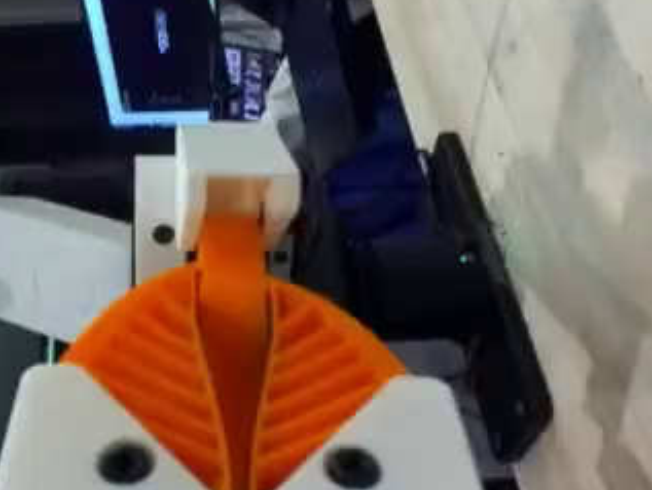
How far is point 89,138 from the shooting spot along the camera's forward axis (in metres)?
2.739

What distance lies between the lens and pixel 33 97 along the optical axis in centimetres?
277.7

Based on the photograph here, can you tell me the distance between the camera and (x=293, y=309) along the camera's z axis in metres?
0.157

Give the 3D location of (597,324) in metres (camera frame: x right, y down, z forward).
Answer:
(0.117, 0.035, 0.349)

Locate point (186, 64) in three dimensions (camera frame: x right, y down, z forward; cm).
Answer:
(-35.4, -45.6, 188.4)

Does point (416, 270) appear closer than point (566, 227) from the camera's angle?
No

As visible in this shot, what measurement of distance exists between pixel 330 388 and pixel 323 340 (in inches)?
0.61

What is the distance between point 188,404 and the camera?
0.409ft

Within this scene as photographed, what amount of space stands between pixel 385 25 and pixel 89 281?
0.428 metres

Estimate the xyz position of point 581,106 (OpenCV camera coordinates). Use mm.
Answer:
(109, -60, 350)

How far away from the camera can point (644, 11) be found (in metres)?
0.303

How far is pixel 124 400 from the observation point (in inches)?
4.80

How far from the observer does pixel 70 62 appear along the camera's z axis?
112.14 inches

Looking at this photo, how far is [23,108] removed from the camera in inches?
108.35

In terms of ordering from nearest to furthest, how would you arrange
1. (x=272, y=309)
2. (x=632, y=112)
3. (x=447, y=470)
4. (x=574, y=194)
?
(x=447, y=470), (x=272, y=309), (x=632, y=112), (x=574, y=194)

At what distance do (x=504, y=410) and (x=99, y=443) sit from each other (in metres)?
0.347

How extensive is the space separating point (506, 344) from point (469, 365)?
0.197ft

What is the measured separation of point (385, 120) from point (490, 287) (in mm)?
460

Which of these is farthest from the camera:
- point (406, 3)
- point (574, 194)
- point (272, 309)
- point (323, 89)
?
point (323, 89)

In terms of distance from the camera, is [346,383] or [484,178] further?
[484,178]

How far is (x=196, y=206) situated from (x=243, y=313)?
0.063 metres

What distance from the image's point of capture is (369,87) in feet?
2.851
